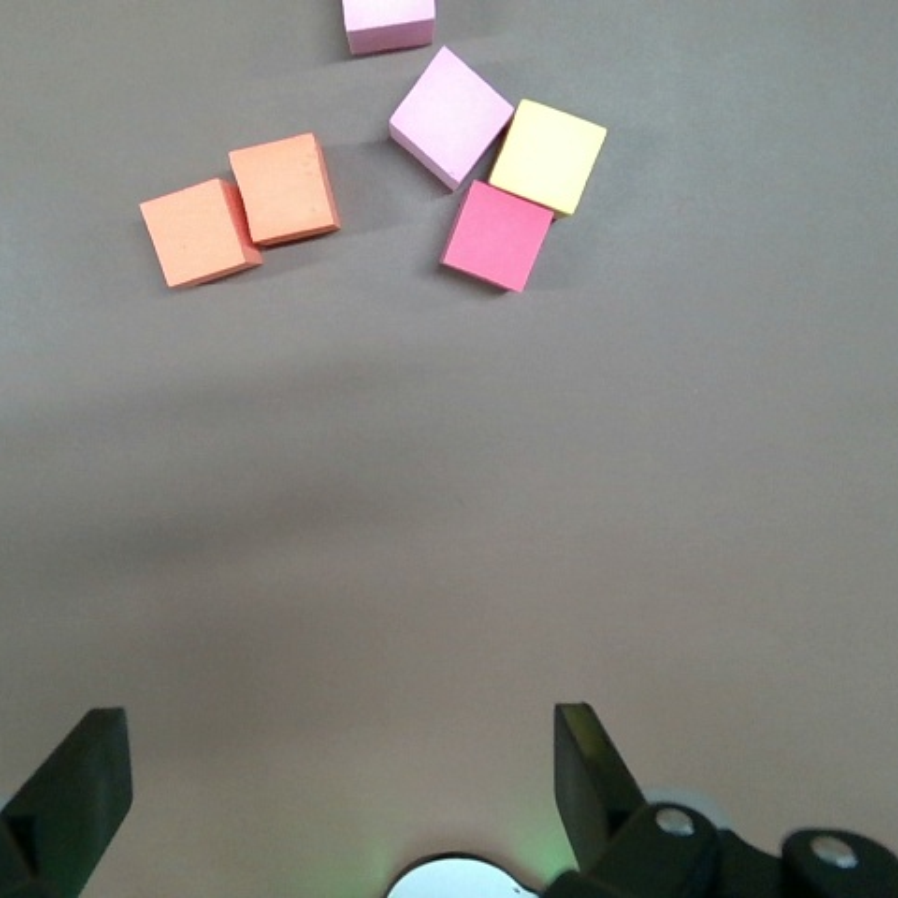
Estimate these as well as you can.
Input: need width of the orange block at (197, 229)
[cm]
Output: Maybe 6.6 centimetres.
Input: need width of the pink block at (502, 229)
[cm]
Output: Maybe 6.0 centimetres.
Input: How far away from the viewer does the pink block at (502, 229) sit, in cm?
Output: It's 50.3 centimetres away.
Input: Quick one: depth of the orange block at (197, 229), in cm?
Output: Somewhere near 50.7 centimetres.
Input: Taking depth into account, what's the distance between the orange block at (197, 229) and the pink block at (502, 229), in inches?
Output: Approximately 8.4 inches.
